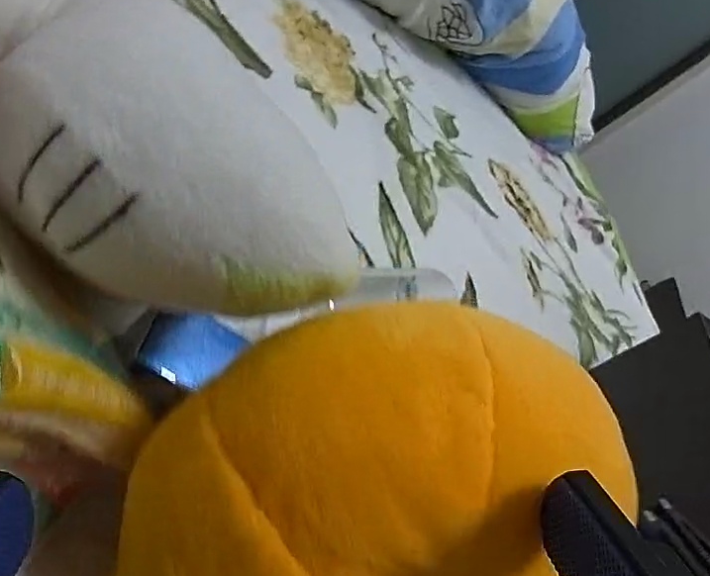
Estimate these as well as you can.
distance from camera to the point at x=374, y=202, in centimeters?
About 36.2 cm
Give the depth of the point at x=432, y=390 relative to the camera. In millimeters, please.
About 113 mm
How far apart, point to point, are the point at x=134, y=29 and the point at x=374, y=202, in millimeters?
About 257 mm
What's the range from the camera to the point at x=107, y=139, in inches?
About 4.1 in
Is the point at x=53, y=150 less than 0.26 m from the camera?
Yep
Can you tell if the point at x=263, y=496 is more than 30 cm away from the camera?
Nope
